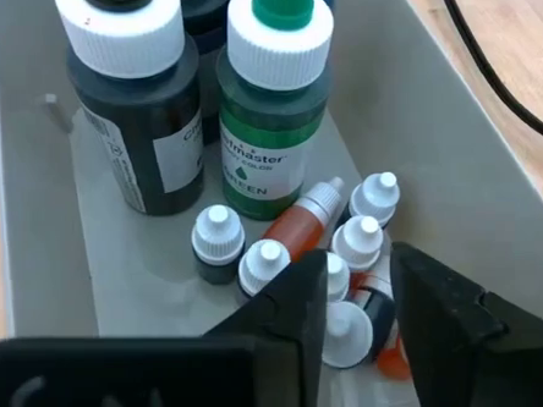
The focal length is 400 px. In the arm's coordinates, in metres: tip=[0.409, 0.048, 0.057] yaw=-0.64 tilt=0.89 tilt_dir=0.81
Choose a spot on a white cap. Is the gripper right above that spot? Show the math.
White cap: pixel (127, 42)
Where the gripper would land: (344, 281)
Gap right in the image ≈ -0.063 m
Gap up in the image ≈ 0.039 m
Image right, in the arm's axes = (cos(yaw), sin(yaw)) = (cos(-0.64), sin(-0.64)) = (0.802, -0.597)
Image up, in the arm's axes = (-sin(yaw), cos(yaw)) = (0.597, 0.802)
Move = gap right * image right + gap up * image up = -0.063 * (0.802, -0.597) + 0.039 * (0.597, 0.802) = (-0.027, 0.069) m
New position = tip + move = (0.409, 0.048) + (-0.027, 0.069) = (0.382, 0.117) m
Length of the move = sqrt((-0.027)^2 + 0.069^2) = 0.074 m
Lined up (within 0.02 m)? 0.074 >= 0.02, so no
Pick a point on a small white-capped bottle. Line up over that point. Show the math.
Small white-capped bottle: pixel (265, 258)
Where the gripper would land: (344, 281)
Gap right in the image ≈ -0.026 m
Gap up in the image ≈ 0.005 m
Image right, in the arm's axes = (cos(yaw), sin(yaw)) = (cos(-0.64), sin(-0.64)) = (0.802, -0.597)
Image up, in the arm's axes = (-sin(yaw), cos(yaw)) = (0.597, 0.802)
Move = gap right * image right + gap up * image up = -0.026 * (0.802, -0.597) + 0.005 * (0.597, 0.802) = (-0.018, 0.020) m
New position = tip + move = (0.409, 0.048) + (-0.018, 0.020) = (0.391, 0.068) m
Length of the move = sqrt((-0.018)^2 + 0.020^2) = 0.027 m
Lined up before moving (within 0.02 m)? 0.027 >= 0.02, so no
